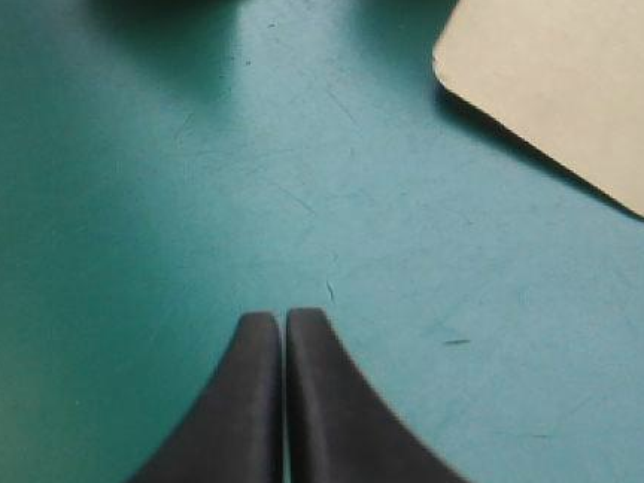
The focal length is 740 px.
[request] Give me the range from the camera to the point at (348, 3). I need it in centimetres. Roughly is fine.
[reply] Approx. 38 cm.
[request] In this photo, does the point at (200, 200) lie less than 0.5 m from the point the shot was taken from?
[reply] Yes.
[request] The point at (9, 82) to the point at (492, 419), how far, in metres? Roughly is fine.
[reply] Approx. 0.29 m.
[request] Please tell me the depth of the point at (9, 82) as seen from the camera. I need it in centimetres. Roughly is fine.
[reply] Approx. 38 cm.
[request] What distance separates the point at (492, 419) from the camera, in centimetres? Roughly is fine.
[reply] Approx. 26 cm.
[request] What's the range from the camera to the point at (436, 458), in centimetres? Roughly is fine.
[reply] Approx. 8 cm.
